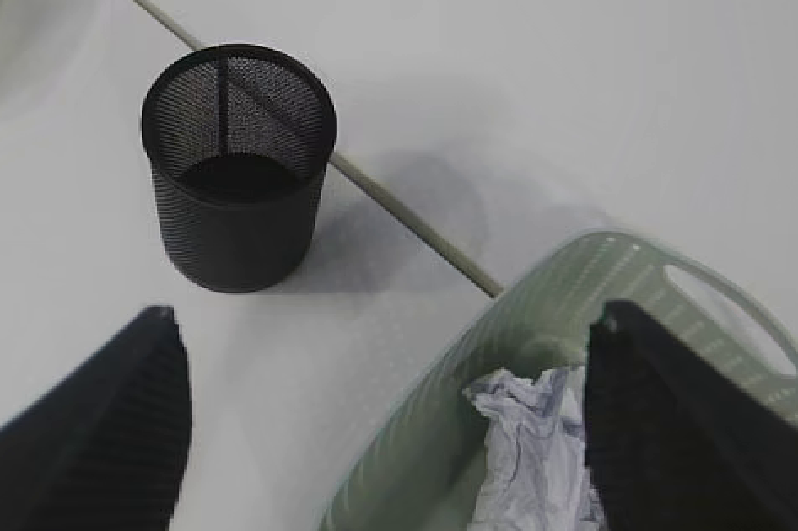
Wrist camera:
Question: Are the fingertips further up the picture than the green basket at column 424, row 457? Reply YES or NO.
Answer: YES

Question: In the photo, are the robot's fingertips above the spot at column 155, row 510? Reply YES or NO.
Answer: YES

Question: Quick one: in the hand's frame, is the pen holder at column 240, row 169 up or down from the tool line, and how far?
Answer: down by 11.8 cm

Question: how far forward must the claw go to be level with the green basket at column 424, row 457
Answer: 18.0 cm

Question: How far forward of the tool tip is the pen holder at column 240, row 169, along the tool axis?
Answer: 30.2 cm

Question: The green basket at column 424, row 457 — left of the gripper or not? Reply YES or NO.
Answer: NO

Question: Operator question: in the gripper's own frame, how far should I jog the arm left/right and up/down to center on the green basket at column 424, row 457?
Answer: right by 2.0 cm, down by 20.3 cm

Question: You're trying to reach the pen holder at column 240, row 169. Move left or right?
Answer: left

